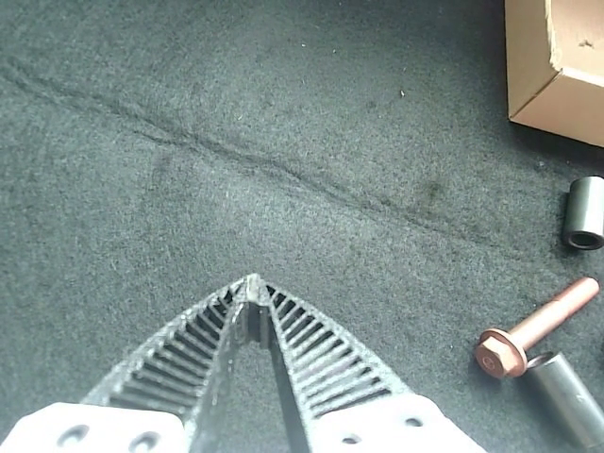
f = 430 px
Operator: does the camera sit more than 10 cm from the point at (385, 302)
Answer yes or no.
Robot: yes
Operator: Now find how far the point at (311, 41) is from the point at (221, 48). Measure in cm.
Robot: Around 4.7 cm, point to point.
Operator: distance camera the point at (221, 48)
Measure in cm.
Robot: About 20.9 cm.
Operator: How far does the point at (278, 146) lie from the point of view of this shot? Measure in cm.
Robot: 19.2 cm.
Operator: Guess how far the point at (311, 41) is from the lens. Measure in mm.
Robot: It's roughly 222 mm from the lens.
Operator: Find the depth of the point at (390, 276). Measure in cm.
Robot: 17.4 cm from the camera.
